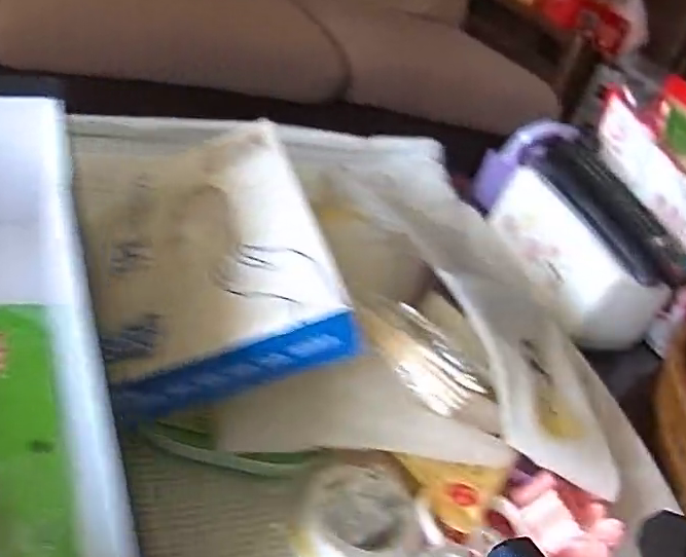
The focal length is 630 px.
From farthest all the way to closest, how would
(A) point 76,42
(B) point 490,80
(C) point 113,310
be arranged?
(B) point 490,80 > (A) point 76,42 > (C) point 113,310

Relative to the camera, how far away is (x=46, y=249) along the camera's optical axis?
1.311 ft

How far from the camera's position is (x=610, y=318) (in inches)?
21.05

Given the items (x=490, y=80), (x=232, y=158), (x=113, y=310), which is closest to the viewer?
(x=113, y=310)

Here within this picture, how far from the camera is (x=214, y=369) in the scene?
273 millimetres

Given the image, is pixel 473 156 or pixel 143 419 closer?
pixel 143 419

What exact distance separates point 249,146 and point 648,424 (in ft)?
1.367

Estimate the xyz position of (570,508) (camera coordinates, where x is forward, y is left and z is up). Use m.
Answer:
(0.355, -0.145, -0.134)

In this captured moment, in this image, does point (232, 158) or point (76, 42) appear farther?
point (76, 42)

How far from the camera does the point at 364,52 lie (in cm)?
121.0

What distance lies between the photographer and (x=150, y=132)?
0.552m

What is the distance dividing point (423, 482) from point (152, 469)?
144 millimetres

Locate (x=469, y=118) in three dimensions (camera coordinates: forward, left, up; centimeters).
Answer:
(137.6, -29.0, 35.8)

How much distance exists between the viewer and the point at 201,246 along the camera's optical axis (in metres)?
0.356

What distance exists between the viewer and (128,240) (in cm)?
38.3

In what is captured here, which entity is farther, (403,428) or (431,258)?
(431,258)

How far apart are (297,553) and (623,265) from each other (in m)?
0.367

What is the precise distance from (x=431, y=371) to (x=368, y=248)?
101mm

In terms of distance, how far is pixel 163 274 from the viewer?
0.340 meters

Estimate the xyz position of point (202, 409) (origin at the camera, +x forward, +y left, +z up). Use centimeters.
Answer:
(30.6, 7.0, -6.5)

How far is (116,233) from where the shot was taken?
0.396 m

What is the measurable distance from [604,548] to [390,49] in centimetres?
109.6

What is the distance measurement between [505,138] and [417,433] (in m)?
1.278
